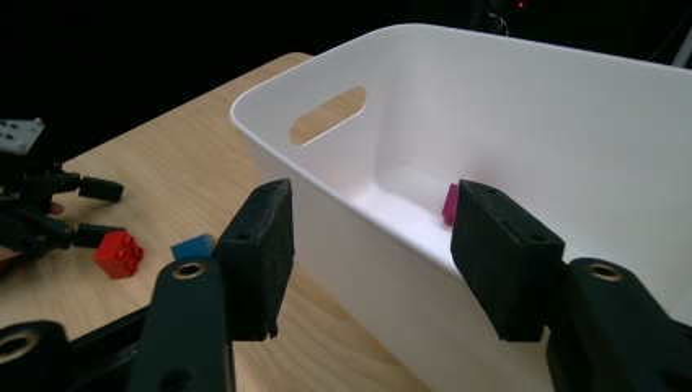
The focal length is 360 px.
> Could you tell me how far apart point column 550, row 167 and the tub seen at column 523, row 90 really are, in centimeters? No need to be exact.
6 cm
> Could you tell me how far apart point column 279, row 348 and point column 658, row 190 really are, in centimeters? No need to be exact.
27 cm
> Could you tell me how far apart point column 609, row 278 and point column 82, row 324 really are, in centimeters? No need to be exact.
37 cm
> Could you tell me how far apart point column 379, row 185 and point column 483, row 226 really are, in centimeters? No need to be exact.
28 cm
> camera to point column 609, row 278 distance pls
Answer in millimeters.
66 mm
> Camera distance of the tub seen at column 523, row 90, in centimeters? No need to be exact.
25 cm
